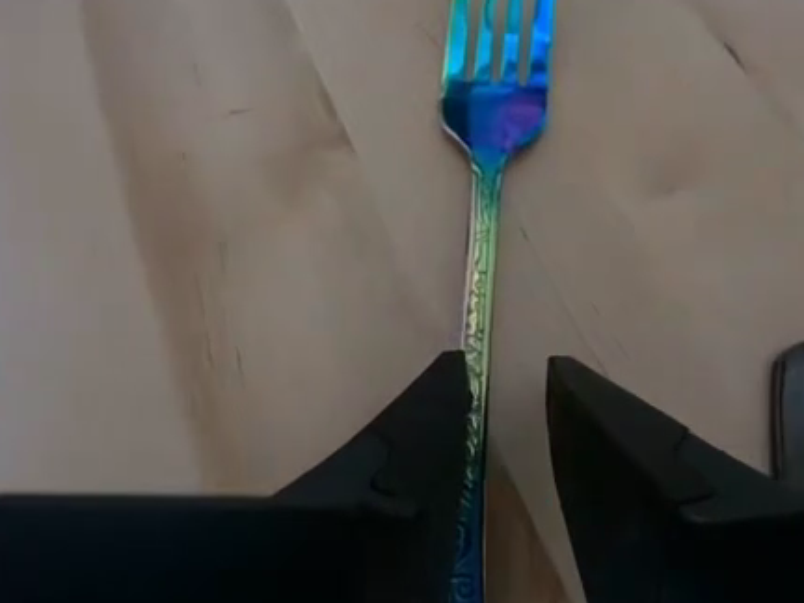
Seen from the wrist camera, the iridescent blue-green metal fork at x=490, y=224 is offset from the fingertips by 0.5cm left.
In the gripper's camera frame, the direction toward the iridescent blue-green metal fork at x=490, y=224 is up.
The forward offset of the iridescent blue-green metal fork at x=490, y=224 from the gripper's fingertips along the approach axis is 1.2cm.
